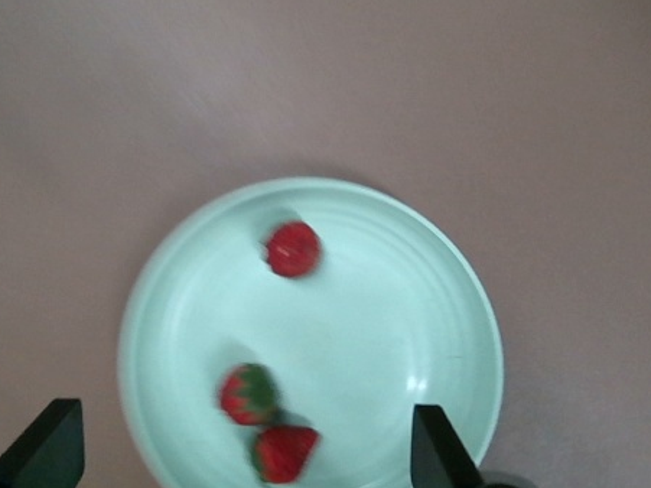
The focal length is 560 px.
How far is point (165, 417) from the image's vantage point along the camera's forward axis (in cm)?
30.6

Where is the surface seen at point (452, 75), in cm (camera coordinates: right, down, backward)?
(7.0, -9.3, -31.2)

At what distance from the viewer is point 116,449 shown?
1.053 ft

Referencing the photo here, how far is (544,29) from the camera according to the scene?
1.020 ft

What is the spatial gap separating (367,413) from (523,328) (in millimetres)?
98

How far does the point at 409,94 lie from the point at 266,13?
93mm

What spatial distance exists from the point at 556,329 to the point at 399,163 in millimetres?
126

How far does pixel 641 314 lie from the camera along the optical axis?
32.0 centimetres

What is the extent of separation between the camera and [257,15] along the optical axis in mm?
309

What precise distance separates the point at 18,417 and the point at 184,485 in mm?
110

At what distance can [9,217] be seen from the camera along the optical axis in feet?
1.028

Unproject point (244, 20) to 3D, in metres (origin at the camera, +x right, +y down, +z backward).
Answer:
(-0.046, -0.126, -0.309)

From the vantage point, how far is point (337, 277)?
313 mm

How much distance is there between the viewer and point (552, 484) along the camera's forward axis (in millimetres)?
324

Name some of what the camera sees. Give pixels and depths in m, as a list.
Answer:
- round pale mint-green plate (459, 303): 0.306 m
